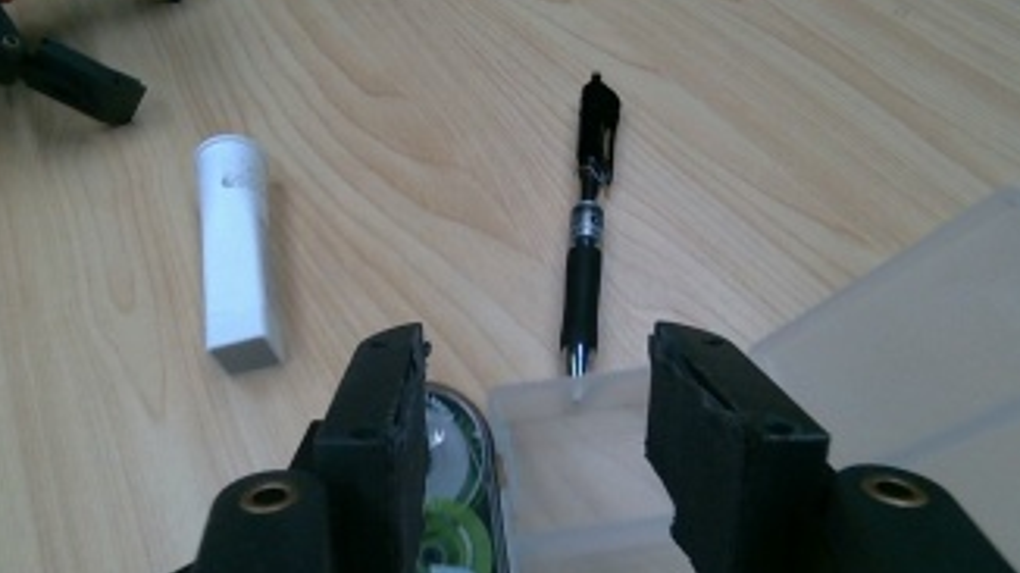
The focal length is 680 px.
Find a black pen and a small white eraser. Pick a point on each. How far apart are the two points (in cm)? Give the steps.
Black pen: at (599, 104), depth ≈ 26.9 cm
Small white eraser: at (245, 339), depth ≈ 20.4 cm
Gap across the image ≈ 14.9 cm
Depth gap = 26.9 − 20.4 = 6.5 cm
Total distance = √(gap across the image² + depth gap²) = √(14.9² + 6.5²) = 16.3 cm
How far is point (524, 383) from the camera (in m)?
0.205
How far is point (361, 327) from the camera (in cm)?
22.7
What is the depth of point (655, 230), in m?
0.240
